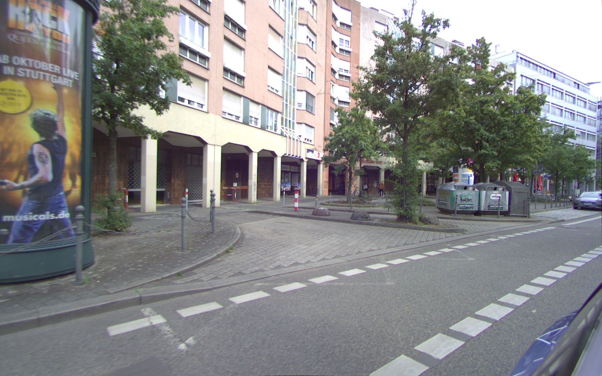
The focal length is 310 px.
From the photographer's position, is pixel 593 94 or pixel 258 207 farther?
pixel 593 94

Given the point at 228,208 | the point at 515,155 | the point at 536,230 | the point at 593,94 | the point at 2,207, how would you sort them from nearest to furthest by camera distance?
the point at 2,207
the point at 536,230
the point at 228,208
the point at 515,155
the point at 593,94

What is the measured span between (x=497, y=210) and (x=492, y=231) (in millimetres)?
5582

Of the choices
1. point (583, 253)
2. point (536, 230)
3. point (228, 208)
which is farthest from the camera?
point (228, 208)

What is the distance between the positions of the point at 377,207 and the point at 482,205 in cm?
534

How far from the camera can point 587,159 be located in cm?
3440

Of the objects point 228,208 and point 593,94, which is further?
point 593,94

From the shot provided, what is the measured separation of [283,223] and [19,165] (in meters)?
7.83

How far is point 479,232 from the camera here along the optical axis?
10721mm

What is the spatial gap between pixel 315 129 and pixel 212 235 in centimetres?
2166

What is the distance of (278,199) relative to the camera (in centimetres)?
2236

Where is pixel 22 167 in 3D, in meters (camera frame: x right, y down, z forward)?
(-3.75, -0.22, 4.25)

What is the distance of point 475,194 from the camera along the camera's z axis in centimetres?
1547

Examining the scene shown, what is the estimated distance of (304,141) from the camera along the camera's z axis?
86.2 feet

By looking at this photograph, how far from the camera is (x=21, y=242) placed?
13.9ft

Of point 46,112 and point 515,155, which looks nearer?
point 46,112

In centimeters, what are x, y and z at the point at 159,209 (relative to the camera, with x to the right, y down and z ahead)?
(-621, 110, 1401)

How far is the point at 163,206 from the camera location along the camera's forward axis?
15400 mm

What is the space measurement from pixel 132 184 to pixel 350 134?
11899mm

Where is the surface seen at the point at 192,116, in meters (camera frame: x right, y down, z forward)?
(-4.96, -3.09, 14.74)

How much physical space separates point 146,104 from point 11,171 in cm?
376

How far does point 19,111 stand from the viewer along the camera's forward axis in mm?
4227

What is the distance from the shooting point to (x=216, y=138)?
53.4 feet
